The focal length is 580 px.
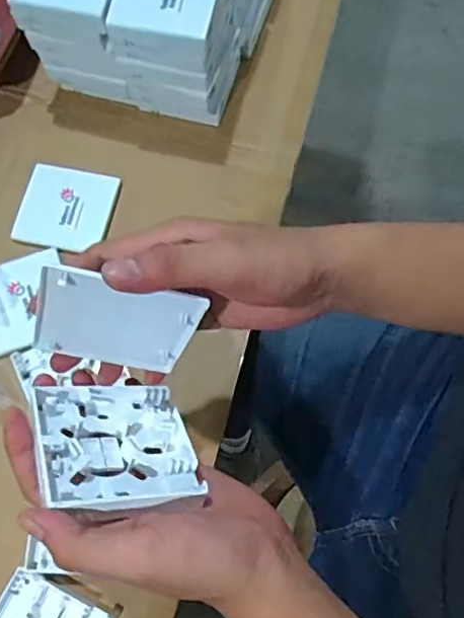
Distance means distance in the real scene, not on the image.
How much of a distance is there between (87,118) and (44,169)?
2.96 inches

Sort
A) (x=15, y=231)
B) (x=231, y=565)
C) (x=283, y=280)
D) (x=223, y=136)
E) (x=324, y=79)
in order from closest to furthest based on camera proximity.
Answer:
(x=231, y=565) < (x=283, y=280) < (x=15, y=231) < (x=223, y=136) < (x=324, y=79)

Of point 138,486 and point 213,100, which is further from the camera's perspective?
point 213,100

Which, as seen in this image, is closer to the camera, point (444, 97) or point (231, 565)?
point (231, 565)

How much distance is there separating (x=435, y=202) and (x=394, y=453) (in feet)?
3.945

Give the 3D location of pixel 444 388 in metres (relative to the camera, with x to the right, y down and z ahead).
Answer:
(0.153, 0.058, 0.422)

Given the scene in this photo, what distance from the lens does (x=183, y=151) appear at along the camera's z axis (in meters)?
0.587

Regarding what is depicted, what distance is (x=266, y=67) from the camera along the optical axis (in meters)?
0.633

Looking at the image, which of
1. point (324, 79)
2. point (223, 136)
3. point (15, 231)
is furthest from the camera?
point (324, 79)

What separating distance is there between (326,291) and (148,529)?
164 mm

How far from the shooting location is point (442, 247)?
0.357 meters

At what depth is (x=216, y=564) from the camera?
10.57 inches

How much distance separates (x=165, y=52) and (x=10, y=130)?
0.609 ft

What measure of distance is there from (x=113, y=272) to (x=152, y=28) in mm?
295

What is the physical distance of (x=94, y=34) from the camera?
51.0cm

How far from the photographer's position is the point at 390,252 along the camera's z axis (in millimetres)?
343

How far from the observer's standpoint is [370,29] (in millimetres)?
1547

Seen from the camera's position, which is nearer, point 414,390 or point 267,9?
point 414,390

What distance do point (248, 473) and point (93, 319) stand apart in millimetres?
297

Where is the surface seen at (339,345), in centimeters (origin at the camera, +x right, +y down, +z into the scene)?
(8.8, 3.1, 47.9)

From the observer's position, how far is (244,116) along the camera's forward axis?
2.024 ft

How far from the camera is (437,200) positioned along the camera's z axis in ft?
4.909

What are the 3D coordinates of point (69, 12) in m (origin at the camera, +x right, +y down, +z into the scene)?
(-0.135, -0.243, 0.493)
